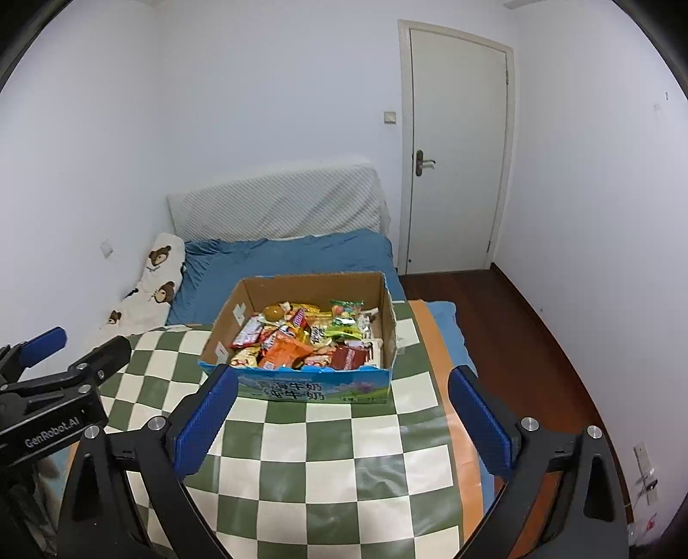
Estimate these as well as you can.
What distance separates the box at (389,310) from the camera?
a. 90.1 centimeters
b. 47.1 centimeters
b
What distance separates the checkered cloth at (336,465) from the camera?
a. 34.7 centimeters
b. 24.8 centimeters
a
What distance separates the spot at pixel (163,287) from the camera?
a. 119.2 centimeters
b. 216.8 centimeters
a
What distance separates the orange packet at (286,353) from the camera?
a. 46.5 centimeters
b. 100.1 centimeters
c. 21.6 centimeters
a
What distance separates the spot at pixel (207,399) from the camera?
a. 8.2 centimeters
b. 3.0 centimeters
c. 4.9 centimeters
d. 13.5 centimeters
a
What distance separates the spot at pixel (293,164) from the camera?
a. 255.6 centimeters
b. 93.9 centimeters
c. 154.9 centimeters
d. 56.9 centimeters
c
